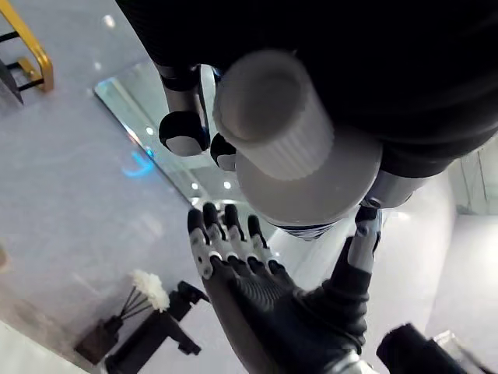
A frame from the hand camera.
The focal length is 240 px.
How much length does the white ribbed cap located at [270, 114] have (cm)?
Maybe 3.5 centimetres.
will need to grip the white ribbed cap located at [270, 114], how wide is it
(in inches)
That'd be about 0.9 inches.
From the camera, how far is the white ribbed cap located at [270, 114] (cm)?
About 5.6 centimetres.
